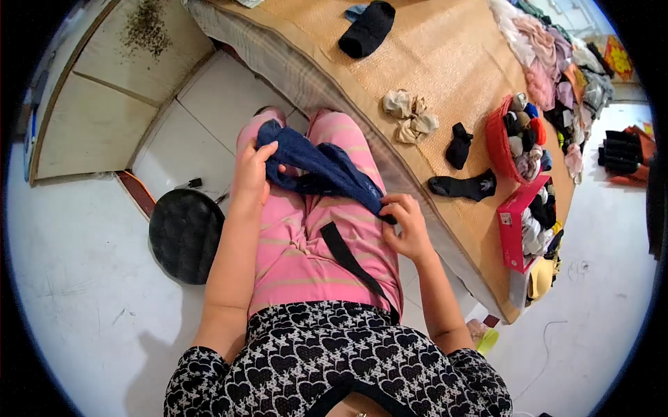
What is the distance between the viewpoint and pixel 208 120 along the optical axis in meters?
0.815

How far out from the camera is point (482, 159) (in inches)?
20.18

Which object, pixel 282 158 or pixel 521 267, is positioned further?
pixel 521 267

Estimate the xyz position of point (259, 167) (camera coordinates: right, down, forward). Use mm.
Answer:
(-118, -59, 315)

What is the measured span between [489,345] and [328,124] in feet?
5.535

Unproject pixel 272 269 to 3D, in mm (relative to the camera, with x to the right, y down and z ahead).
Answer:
(-114, 115, 366)

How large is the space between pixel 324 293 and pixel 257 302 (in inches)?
4.71

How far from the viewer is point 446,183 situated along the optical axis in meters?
0.490

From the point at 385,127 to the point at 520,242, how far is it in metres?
0.549

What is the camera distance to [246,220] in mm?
313

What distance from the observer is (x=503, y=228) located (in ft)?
1.780

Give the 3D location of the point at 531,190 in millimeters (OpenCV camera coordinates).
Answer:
(654, -53, 487)

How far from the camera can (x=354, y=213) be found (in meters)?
0.394

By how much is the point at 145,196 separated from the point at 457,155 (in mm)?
1213

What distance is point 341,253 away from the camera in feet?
1.295

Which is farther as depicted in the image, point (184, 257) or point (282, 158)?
point (184, 257)

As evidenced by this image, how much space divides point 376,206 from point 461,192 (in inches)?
11.39

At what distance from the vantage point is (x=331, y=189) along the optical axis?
0.396m

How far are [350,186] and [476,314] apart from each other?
1561mm

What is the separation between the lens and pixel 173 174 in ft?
2.552
